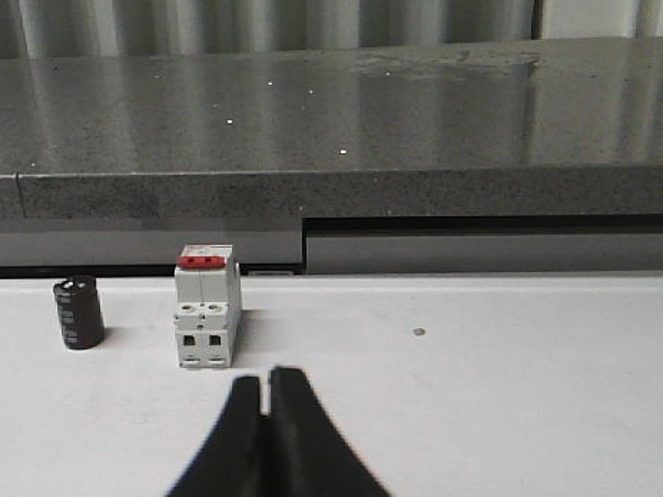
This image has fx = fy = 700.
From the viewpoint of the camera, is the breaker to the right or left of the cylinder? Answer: Right.
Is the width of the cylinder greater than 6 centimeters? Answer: Nope.
